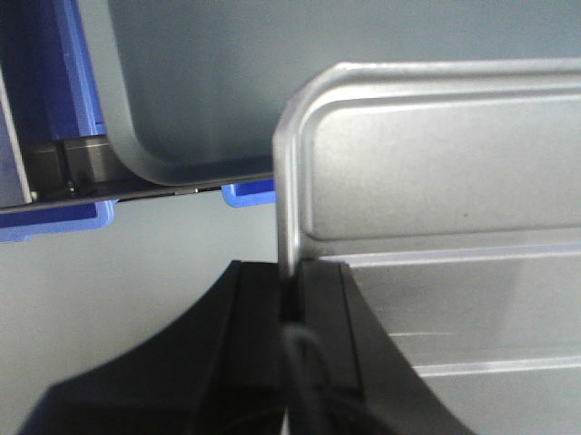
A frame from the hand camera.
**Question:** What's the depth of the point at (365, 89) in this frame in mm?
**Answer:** 114

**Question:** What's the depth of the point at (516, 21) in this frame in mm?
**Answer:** 242

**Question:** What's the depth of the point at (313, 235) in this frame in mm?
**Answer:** 127

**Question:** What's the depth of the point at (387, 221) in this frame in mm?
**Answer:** 129

